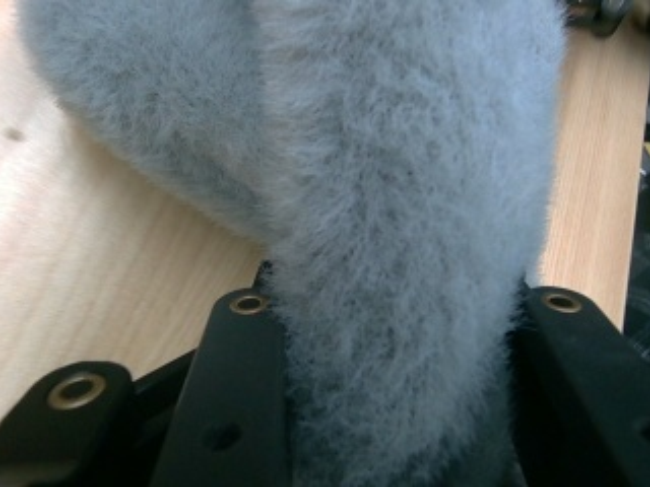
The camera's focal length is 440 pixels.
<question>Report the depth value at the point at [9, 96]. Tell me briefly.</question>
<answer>It's about 5.2 in away.</answer>
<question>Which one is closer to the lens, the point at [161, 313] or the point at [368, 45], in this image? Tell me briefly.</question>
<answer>The point at [368, 45], I think.</answer>
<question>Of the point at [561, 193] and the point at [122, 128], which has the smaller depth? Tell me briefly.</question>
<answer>The point at [122, 128], it seems.</answer>
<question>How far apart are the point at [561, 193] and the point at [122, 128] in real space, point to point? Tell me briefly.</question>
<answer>I'd say 7.3 in.</answer>
